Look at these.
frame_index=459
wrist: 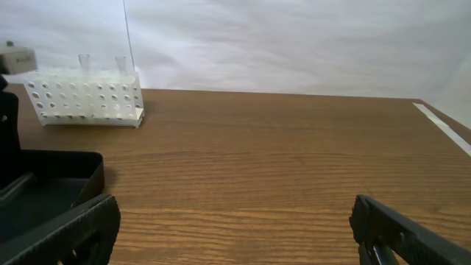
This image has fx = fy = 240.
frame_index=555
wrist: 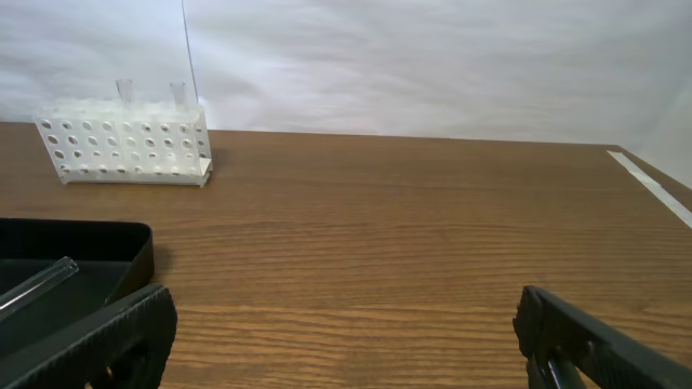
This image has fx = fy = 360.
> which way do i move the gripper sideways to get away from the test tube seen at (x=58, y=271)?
right
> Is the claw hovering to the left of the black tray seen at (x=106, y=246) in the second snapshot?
nope
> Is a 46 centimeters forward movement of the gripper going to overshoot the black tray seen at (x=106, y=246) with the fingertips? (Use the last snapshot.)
yep
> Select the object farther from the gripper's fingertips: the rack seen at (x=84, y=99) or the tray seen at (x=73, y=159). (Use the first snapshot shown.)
the rack
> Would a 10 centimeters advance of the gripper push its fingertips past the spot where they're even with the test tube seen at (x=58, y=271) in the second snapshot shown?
nope
